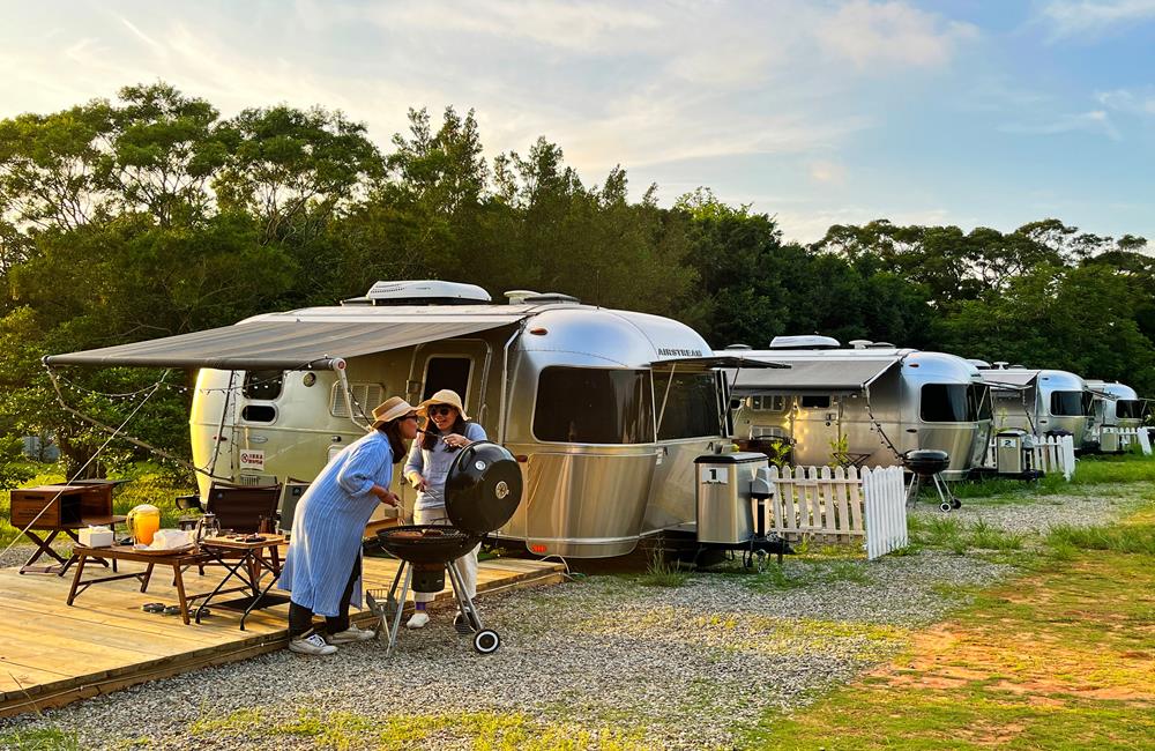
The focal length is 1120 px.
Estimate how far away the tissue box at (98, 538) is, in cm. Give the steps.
Edges: (77, 537), (114, 536)
Physical size: about 26.9 cm
Size in pixels = sqrt((114 - 77)^2 + (537 - 536)^2) = 37 px
Distance = focal length * physical size / size in pixels = 1120 * 26.9 / 37 = 814.3 cm
